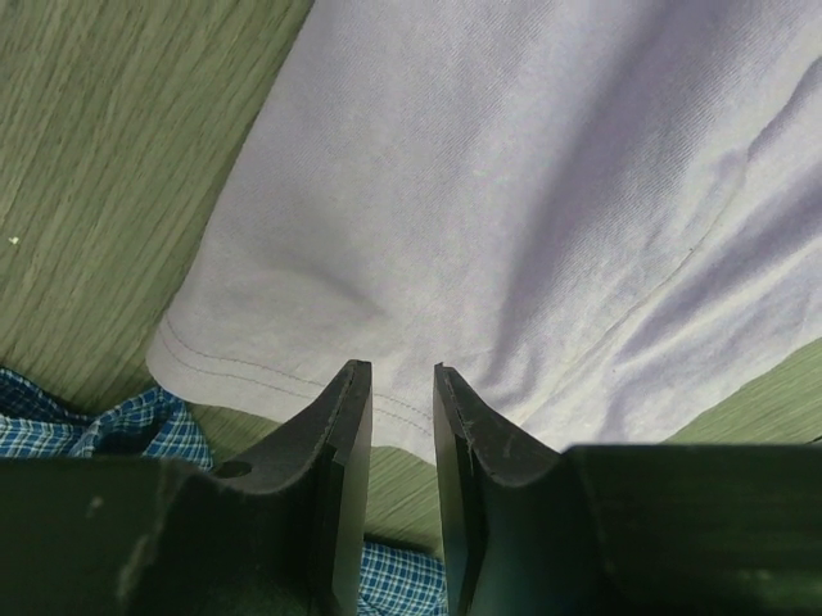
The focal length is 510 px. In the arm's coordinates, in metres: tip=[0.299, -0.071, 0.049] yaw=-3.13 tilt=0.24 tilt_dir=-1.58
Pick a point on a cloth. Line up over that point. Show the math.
Cloth: at (558, 199)
Where the gripper would land: (401, 298)
Gap right in the picture ≈ 0.049 m
Gap up in the picture ≈ 0.038 m
Picture right, in the arm's axes = (cos(yaw), sin(yaw)) = (cos(-3.13), sin(-3.13)) = (-1.000, -0.012)
Picture up, in the arm's axes = (-sin(yaw), cos(yaw)) = (0.012, -1.000)
Move = gap right · picture right + gap up · picture up = 0.049 · (-1.000, -0.012) + 0.038 · (0.012, -1.000) = (-0.049, -0.039) m
New position = tip + move = (0.299, -0.071) + (-0.049, -0.039) = (0.250, -0.110) m
Distance to move = √((-0.049)² + (-0.039)²) = 0.063 m
Lined up to begin with (within 0.02 m)? 0.063 ≥ 0.02, so no
